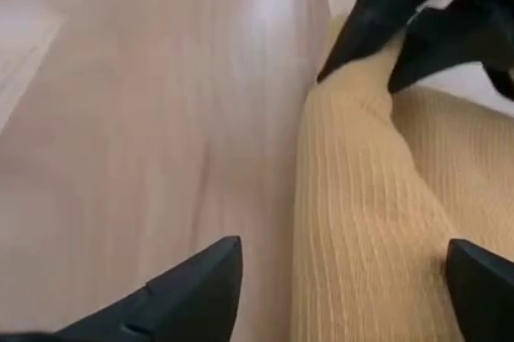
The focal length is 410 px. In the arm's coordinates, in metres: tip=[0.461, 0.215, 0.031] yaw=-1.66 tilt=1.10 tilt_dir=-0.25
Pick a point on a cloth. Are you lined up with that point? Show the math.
Cloth: at (375, 207)
Where the gripper would land, going straight down: (342, 257)
Error right in the image: about 0.010 m
Error up in the image: about 0.016 m
Image right, in the arm's axes = (cos(yaw), sin(yaw)) = (cos(-1.66), sin(-1.66)) = (-0.089, -0.996)
Image up, in the arm's axes = (-sin(yaw), cos(yaw)) = (0.996, -0.089)
Move = error right * image right + error up * image up = 0.010 * (-0.089, -0.996) + 0.016 * (0.996, -0.089) = (0.015, -0.011) m
Goal = tip + move = (0.461, 0.215) + (0.015, -0.011) = (0.476, 0.204) m
Distance to move = sqrt(0.015^2 + (-0.011)^2) = 0.019 m
Lined up (within 0.02 m)? 0.019 < 0.02, so yes
